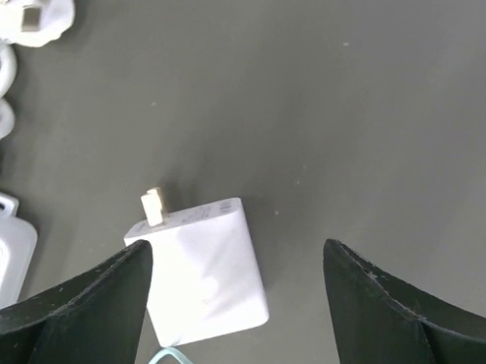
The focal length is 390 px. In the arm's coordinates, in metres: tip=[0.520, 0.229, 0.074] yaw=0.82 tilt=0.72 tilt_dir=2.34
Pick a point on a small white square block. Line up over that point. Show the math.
Small white square block: at (209, 272)
Where the gripper would land: (235, 236)
Error right in the picture ≈ -0.012 m
Error up in the picture ≈ -0.017 m
Picture right, in the arm's axes = (cos(yaw), sin(yaw)) = (cos(0.82), sin(0.82)) = (0.682, 0.731)
Picture up, in the arm's axes = (-sin(yaw), cos(yaw)) = (-0.731, 0.682)
Move = error right × picture right + error up × picture up = -0.012 × (0.682, 0.731) + (-0.017) × (-0.731, 0.682) = (0.004, -0.020) m
New position = tip + move = (0.520, 0.229) + (0.004, -0.020) = (0.524, 0.209) m
Length of the move = √(0.004² + (-0.020)²) = 0.02040 m
Lined up to begin with (within 0.02 m)? 0.02040 ≥ 0.02, so no
